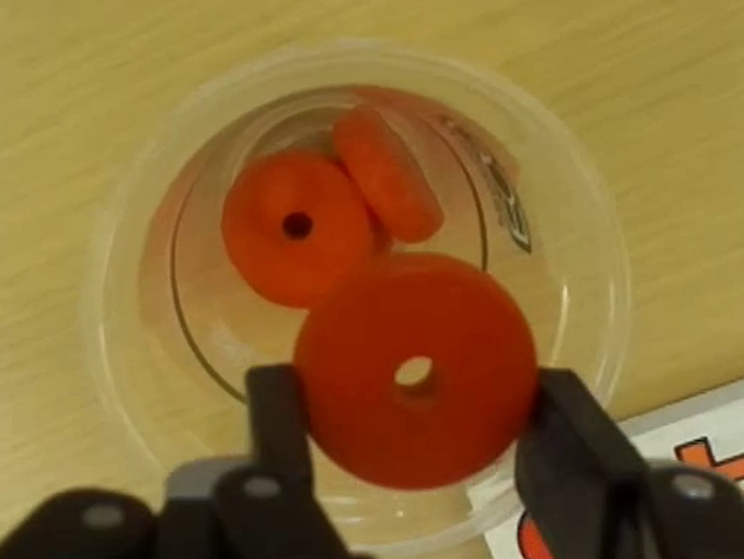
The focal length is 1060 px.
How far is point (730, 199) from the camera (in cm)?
28.2
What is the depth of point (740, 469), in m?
0.29
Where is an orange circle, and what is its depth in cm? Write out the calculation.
Position in the image: (369, 145)
Edge pixels: (347, 115), (428, 237)
Size in the image = √((428 − 347)² + (237 − 115)²) = 146 px
Physical size ≈ 3.6 cm
Distance = focal length × physical size ÷ size in the image = 1060 × 3.6 ÷ 146 = 26.1 cm
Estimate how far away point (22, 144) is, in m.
0.29
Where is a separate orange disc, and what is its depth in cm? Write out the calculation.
Position in the image: (414, 341)
Edge pixels: (348, 282), (486, 467)
Size in the image = √((486 − 348)² + (467 − 282)²) = 231 px
Physical size ≈ 3.6 cm
Distance = focal length × physical size ÷ size in the image = 1060 × 3.6 ÷ 231 = 16.5 cm
